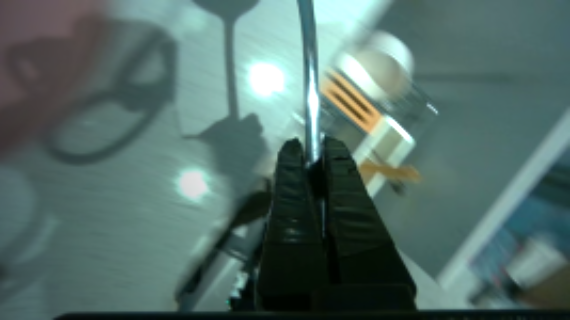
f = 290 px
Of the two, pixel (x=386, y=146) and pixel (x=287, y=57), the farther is pixel (x=386, y=146).
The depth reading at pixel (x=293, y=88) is eighteen inches.
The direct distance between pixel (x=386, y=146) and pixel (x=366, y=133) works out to two inches.
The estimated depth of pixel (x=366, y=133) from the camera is twenty-two inches.
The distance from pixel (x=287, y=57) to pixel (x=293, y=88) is two inches.
